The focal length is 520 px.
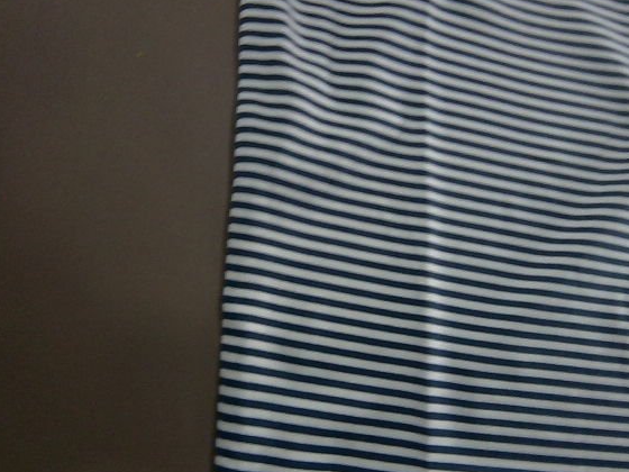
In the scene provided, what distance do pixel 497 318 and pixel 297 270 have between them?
0.297 feet

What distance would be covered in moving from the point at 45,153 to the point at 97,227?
3.5 cm

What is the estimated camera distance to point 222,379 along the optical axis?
20.0 centimetres

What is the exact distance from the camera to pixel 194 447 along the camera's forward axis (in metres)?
0.195

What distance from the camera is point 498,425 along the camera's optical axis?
0.713ft

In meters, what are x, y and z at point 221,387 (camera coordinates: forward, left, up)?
(0.199, 0.035, -0.057)

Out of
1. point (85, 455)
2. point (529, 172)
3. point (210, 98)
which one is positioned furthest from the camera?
point (529, 172)

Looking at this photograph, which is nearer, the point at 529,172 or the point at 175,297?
the point at 175,297

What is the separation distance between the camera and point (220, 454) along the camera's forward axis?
0.641ft

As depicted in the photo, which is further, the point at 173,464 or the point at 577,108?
the point at 577,108

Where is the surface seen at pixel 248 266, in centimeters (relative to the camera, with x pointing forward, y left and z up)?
(20.7, 2.6, -1.2)

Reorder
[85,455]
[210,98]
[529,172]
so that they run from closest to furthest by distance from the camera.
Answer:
[85,455] < [210,98] < [529,172]

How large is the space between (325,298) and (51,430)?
11.1cm

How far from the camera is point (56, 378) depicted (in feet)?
0.633

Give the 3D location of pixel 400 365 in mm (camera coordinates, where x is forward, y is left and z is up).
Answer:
(214, -35, -54)

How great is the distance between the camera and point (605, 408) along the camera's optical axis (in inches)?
8.89

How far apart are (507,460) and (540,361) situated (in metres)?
0.044

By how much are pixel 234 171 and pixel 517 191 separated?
130 mm

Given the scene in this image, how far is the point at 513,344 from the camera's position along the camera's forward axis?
0.738 feet

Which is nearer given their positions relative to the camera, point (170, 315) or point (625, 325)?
point (170, 315)

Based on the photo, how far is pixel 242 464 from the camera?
0.196 meters

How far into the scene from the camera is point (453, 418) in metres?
0.215

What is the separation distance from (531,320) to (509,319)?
0.011 meters
